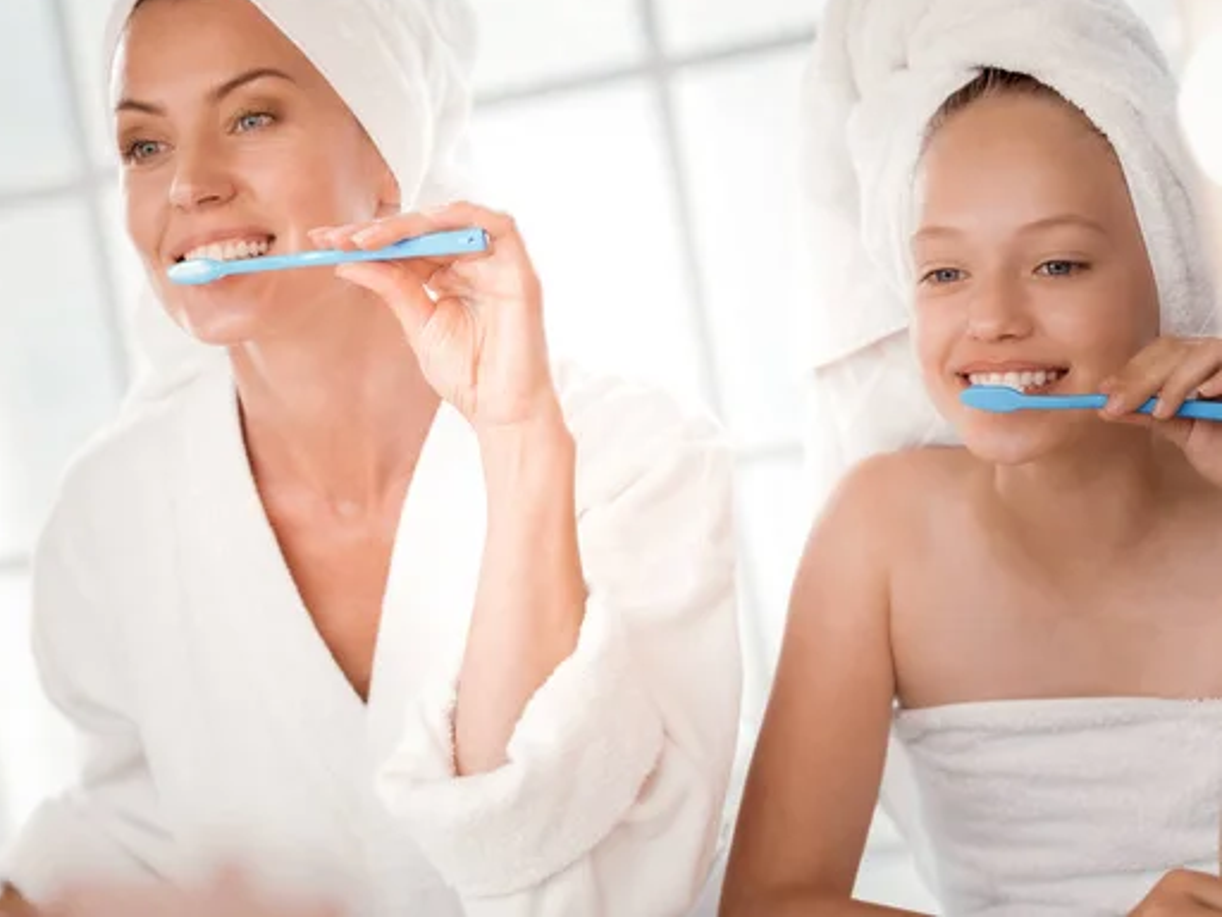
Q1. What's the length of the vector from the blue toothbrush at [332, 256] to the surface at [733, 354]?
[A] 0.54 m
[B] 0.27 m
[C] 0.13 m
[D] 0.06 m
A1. B

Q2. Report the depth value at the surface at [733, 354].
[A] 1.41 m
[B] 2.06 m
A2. A

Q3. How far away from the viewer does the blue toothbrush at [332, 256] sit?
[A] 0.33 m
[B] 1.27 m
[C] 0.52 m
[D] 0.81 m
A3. B

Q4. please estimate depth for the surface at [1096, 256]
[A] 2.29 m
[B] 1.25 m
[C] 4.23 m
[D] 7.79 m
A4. B

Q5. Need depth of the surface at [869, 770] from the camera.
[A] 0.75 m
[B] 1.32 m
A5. B

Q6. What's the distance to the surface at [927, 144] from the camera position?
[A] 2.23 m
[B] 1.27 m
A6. B

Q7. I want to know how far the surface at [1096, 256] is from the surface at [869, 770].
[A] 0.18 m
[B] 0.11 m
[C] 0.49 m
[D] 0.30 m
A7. D

